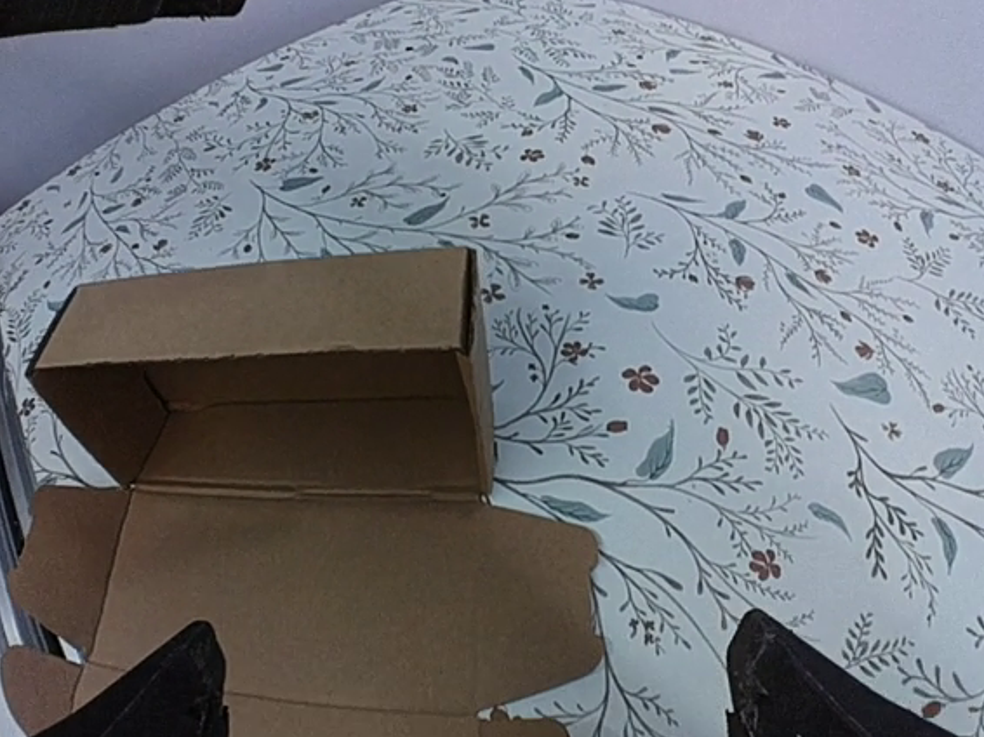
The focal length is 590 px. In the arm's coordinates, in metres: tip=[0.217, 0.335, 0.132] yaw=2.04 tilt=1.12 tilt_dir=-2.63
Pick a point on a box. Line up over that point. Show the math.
Box: at (285, 416)
Where the gripper would land: (512, 710)
Offset right in the image: about -0.102 m
Offset up in the image: about 0.135 m
Image right, in the arm's axes = (cos(yaw), sin(yaw)) = (cos(2.04), sin(2.04)) = (-0.452, 0.892)
Image up, in the arm's axes = (-sin(yaw), cos(yaw)) = (-0.892, -0.452)
Move = offset right * image right + offset up * image up = -0.102 * (-0.452, 0.892) + 0.135 * (-0.892, -0.452) = (-0.074, -0.152) m
New position = tip + move = (0.217, 0.335) + (-0.074, -0.152) = (0.143, 0.183) m
Distance to move = sqrt((-0.074)^2 + (-0.152)^2) = 0.169 m
Lined up before moving (within 0.02 m)? 0.169 >= 0.02, so no
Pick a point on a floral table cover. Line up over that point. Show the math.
Floral table cover: at (753, 277)
Where the gripper would land: (512, 710)
Offset right in the image: about 0.150 m
Offset up in the image: about 0.207 m
Image right, in the arm's axes = (cos(yaw), sin(yaw)) = (cos(2.04), sin(2.04)) = (-0.452, 0.892)
Image up, in the arm's axes = (-sin(yaw), cos(yaw)) = (-0.892, -0.452)
Move = offset right * image right + offset up * image up = 0.150 * (-0.452, 0.892) + 0.207 * (-0.892, -0.452) = (-0.252, 0.040) m
New position = tip + move = (0.217, 0.335) + (-0.252, 0.040) = (-0.035, 0.375) m
Distance to move = sqrt((-0.252)^2 + 0.040^2) = 0.255 m
Lined up before moving (within 0.02 m)? 0.255 >= 0.02, so no
